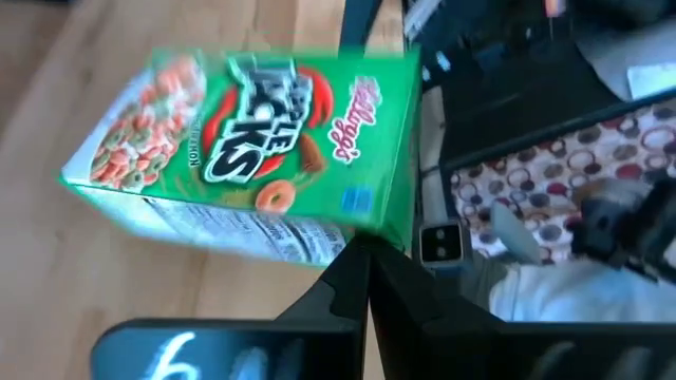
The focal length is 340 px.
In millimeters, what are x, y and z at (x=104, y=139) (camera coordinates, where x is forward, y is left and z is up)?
(119, 83, 19)

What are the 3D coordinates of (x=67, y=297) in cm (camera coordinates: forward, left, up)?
(14.2, 11.5, -4.4)

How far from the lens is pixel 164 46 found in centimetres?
20.4

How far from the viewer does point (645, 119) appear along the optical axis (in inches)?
67.45

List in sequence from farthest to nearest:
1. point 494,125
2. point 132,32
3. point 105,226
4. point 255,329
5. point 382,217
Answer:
point 494,125 > point 132,32 > point 105,226 > point 382,217 > point 255,329

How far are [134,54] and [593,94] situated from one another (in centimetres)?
244.3

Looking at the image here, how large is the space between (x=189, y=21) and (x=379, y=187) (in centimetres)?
19.8

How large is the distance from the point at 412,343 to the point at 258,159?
0.233 ft

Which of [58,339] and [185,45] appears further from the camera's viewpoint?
[185,45]

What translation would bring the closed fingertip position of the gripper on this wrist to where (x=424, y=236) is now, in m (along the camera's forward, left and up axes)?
(0.240, -0.075, -0.026)

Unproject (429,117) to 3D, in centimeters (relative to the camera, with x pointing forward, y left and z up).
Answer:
(272.9, -71.1, 60.1)

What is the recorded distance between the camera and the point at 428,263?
13.32 inches

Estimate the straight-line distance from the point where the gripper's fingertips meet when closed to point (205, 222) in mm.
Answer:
56

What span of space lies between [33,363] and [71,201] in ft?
0.214

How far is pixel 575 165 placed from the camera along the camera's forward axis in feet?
6.109

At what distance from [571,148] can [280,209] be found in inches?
89.01

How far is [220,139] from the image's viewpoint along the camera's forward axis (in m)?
0.113

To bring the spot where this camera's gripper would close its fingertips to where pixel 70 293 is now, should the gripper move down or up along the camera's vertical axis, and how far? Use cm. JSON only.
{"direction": "down", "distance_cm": 2.4}

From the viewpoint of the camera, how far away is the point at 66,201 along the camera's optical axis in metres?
0.150

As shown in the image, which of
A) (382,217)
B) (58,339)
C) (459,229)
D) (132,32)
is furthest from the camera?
(459,229)

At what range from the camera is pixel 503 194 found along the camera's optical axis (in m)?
2.078

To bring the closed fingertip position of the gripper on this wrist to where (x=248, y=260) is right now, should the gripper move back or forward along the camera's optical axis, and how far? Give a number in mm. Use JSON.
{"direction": "forward", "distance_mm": 102}

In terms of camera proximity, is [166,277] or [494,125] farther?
[494,125]

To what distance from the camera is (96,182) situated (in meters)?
0.111

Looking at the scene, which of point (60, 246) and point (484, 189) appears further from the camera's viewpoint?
point (484, 189)

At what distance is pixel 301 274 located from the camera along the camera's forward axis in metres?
0.240
